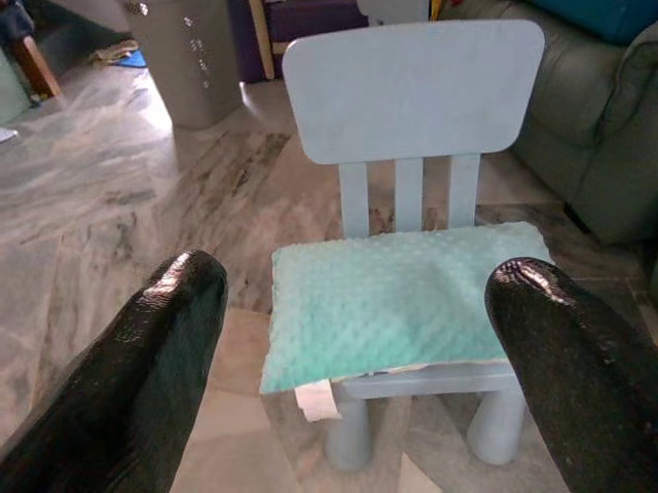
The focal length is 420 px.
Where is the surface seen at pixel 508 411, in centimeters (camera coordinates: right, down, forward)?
(27.2, 26.3, 65.5)

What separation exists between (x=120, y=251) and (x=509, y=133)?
44.94 inches

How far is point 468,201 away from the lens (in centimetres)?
71.5

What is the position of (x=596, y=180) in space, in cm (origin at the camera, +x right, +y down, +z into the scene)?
(63.9, -15.5, 102.1)

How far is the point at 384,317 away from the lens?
55.7 centimetres

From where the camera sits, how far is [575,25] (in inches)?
41.64

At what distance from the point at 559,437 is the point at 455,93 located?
0.619 metres

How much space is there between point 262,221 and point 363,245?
71.8 cm

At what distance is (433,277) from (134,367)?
21.66 inches

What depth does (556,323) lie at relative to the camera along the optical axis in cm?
7.6

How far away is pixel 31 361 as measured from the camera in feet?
3.323

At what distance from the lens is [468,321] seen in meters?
0.543

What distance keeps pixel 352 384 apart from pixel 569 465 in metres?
0.519

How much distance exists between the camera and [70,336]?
105.8 cm

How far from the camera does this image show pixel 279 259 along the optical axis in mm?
687

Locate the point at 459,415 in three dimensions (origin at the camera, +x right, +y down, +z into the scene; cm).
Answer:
(24.8, 34.4, 83.5)

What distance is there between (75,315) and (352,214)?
0.851 metres

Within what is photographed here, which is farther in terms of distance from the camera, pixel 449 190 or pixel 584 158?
pixel 584 158

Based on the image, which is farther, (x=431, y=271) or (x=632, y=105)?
(x=632, y=105)

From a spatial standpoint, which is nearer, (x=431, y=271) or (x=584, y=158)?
(x=431, y=271)

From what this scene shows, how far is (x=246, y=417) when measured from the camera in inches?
34.27

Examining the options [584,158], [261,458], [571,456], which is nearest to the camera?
[571,456]

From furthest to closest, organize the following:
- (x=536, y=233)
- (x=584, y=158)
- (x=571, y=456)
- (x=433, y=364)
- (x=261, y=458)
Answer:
(x=584, y=158), (x=261, y=458), (x=536, y=233), (x=433, y=364), (x=571, y=456)
